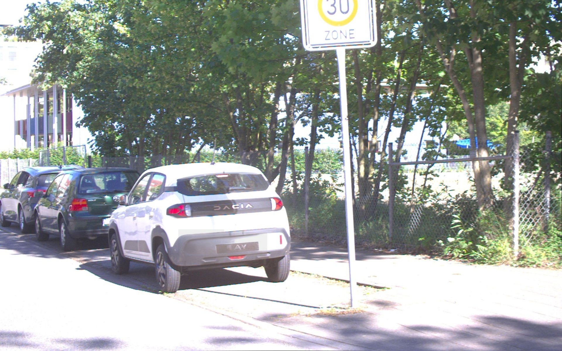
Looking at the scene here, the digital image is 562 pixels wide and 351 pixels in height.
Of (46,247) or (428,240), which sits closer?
(428,240)

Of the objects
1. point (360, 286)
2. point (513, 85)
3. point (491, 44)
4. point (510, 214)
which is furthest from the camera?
point (513, 85)

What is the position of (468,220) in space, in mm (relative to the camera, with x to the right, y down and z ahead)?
(2435, 617, 12899)

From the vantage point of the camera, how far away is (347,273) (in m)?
12.4

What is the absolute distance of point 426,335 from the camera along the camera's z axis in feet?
27.3

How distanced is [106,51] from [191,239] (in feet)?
59.7

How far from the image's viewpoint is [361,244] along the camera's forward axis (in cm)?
1578

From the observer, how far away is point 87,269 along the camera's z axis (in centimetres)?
1482

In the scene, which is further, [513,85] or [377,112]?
[377,112]

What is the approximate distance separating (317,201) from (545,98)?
6.31 m

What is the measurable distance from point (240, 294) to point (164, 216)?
1.34 m

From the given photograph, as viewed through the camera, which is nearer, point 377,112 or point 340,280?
point 340,280

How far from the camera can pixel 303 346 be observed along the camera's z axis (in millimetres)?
8145

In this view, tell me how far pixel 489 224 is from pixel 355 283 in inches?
86.8

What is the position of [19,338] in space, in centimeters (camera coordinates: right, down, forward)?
(-229, 146, 883)

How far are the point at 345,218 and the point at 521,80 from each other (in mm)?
4894

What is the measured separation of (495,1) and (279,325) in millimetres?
4643

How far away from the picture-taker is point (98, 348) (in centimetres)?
818

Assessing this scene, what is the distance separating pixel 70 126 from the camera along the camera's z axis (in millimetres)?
73494

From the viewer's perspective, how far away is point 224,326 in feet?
29.6

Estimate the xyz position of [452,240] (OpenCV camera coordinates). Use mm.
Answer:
(2327, 919, 13445)

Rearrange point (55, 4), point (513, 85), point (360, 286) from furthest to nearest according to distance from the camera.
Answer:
point (55, 4), point (513, 85), point (360, 286)

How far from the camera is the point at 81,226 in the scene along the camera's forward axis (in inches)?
689
